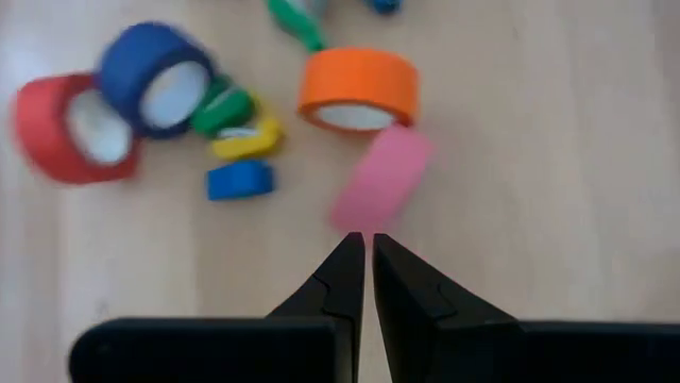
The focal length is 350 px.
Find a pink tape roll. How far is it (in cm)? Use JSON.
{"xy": [379, 178], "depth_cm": 14.8}
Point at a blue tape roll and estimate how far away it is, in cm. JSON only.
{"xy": [160, 78], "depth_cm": 18.8}
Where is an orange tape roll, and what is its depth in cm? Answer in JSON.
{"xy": [359, 87], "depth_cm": 15.6}
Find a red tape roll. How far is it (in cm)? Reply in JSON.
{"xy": [65, 127], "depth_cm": 17.4}
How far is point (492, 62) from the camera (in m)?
0.208
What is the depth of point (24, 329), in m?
0.236
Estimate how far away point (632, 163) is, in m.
0.198
